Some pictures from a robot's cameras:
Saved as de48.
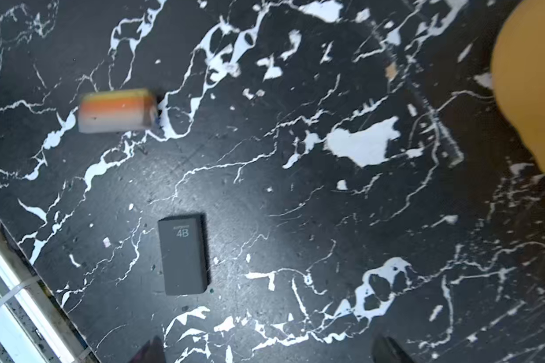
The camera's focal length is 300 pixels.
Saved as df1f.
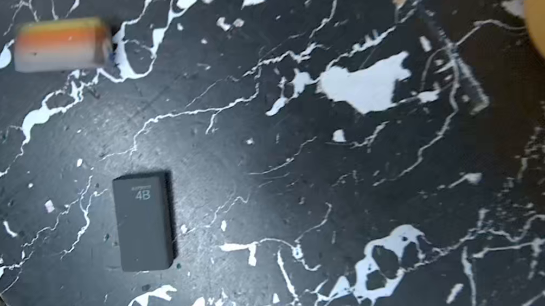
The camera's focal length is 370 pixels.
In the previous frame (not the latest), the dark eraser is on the left.
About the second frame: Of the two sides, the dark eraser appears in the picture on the left.
